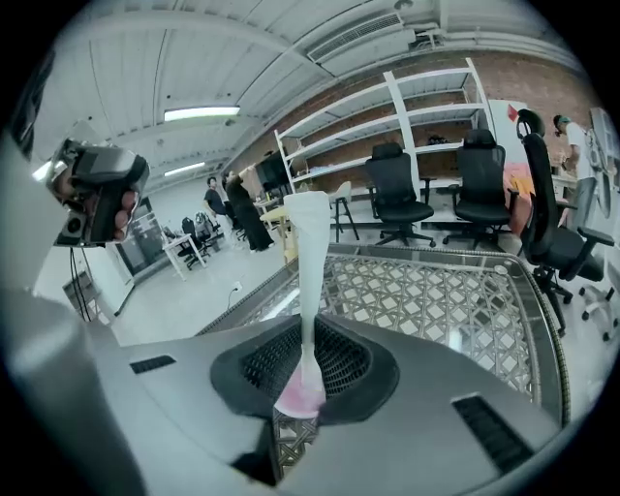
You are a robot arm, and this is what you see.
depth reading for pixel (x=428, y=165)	1.59m
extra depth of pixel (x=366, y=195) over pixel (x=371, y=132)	0.65m
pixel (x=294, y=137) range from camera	2.44m
